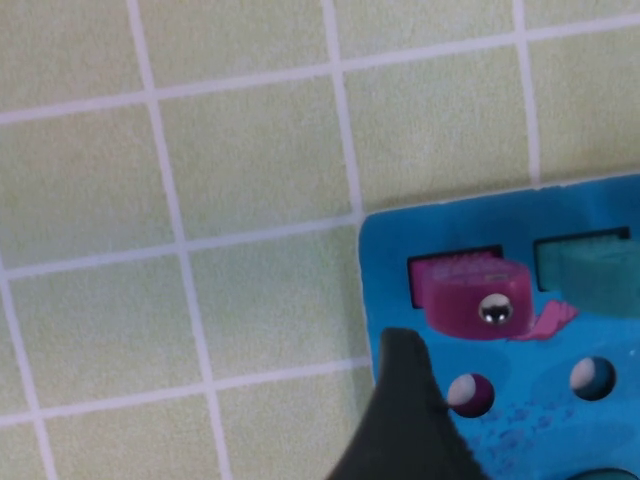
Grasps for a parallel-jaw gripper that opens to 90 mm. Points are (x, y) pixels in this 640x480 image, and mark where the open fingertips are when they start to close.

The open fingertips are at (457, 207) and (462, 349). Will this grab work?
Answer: Yes

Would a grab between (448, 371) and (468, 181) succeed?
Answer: Yes

